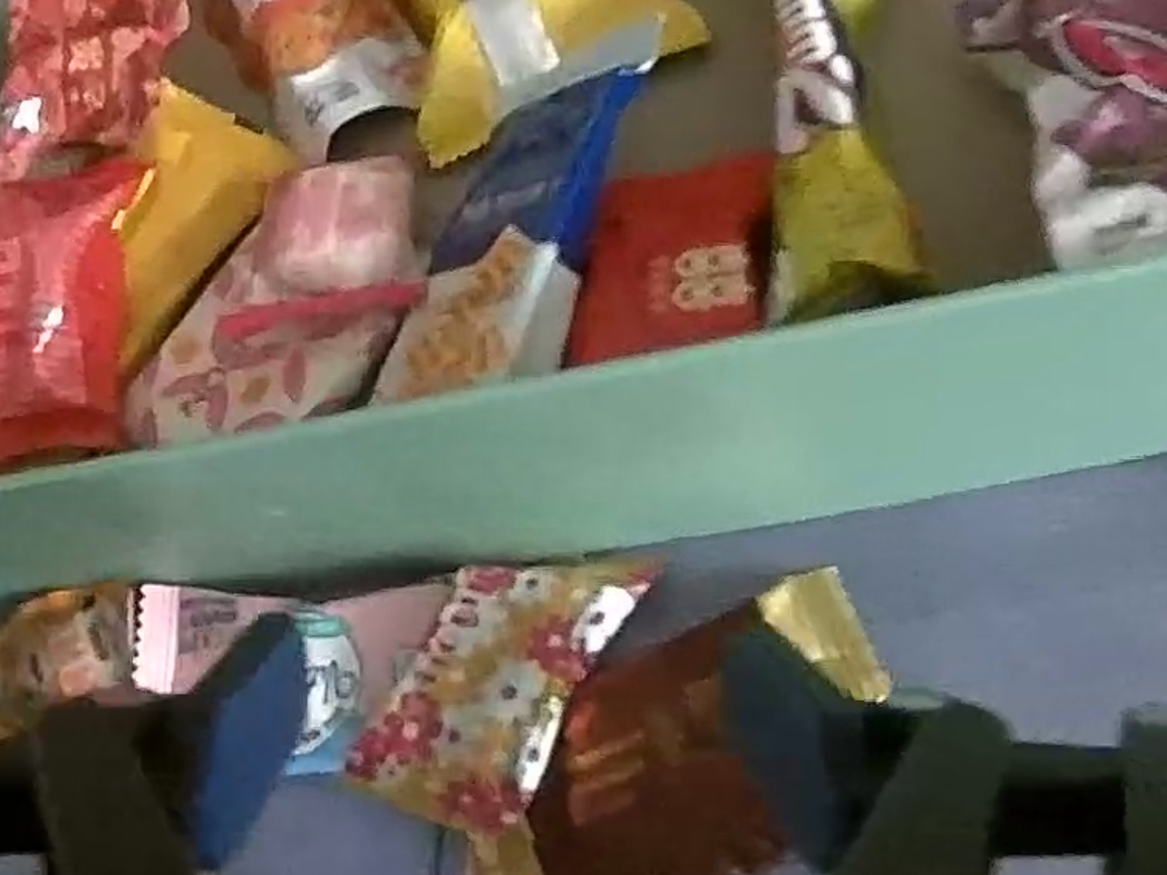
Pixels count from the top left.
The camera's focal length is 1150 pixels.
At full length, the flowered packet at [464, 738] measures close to 0.046 meters.
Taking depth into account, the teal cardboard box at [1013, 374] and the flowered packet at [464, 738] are 0.099 meters apart.
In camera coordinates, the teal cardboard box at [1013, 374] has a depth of 0.151 meters.
